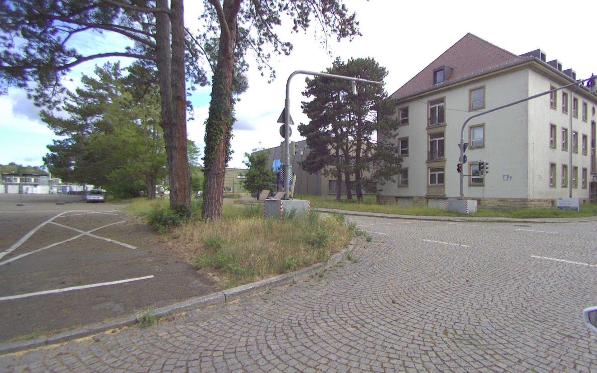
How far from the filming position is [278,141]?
1282 centimetres

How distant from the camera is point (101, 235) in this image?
28.3 feet

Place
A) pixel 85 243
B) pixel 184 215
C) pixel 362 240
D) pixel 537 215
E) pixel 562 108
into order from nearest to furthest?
1. pixel 85 243
2. pixel 362 240
3. pixel 184 215
4. pixel 537 215
5. pixel 562 108

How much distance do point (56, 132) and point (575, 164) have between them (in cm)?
6069

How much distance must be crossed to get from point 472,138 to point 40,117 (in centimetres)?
4927

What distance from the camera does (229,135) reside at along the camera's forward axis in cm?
1081

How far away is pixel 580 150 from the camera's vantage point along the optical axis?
33.3 m

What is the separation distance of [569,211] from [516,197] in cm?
482

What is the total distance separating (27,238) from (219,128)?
5.98 meters

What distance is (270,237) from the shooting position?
27.0 ft

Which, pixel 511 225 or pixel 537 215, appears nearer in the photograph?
pixel 511 225

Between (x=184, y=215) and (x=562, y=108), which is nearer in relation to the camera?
(x=184, y=215)

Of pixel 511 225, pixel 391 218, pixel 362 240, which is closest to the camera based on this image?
pixel 362 240

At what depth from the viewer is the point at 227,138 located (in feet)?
35.0

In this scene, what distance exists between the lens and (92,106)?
38673 millimetres

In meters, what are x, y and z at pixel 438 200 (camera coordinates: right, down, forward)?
(14.70, 1.14, 32.57)

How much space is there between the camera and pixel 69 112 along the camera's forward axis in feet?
136

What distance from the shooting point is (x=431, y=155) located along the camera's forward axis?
3474 cm

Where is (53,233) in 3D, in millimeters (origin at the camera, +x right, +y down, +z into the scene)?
(-7095, 1236, 8774)

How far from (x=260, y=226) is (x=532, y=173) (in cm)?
2713

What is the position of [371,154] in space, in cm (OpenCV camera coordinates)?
(736, -345, 3177)

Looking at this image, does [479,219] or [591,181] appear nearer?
[479,219]

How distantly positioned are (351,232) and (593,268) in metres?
5.70
